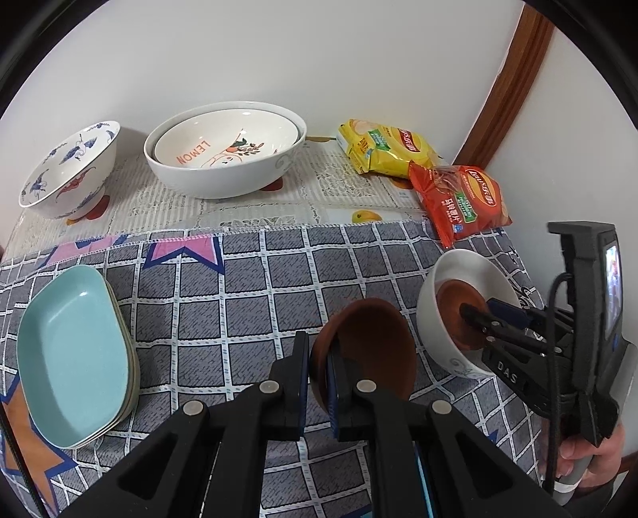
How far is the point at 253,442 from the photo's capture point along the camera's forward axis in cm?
5.0

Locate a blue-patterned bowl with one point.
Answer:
[67,171]

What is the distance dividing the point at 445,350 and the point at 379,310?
8.0 cm

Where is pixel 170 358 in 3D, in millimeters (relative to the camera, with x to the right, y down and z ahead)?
(-112, 63, 160)

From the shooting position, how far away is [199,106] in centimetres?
26.2

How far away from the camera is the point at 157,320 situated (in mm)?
175

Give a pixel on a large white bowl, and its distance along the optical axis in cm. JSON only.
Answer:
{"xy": [223, 179], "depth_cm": 20.4}

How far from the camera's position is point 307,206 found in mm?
264

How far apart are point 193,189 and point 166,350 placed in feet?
0.499

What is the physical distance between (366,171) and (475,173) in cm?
17.8

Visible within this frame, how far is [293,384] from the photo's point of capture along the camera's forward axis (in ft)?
0.256

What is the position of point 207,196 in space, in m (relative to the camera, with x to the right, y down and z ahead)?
(-0.112, -0.084, 0.228)

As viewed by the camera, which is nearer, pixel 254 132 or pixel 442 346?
pixel 442 346

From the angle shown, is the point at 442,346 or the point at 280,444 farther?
the point at 442,346

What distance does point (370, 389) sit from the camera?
0.074 m

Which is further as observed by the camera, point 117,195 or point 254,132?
point 254,132

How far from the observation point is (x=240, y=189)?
22.9 centimetres

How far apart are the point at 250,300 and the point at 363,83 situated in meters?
0.384

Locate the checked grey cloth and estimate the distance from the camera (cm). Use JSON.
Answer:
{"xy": [239, 287], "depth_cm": 20.7}

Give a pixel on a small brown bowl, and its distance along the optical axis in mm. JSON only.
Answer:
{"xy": [375, 342], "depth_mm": 134}

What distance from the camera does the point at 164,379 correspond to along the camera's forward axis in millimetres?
148
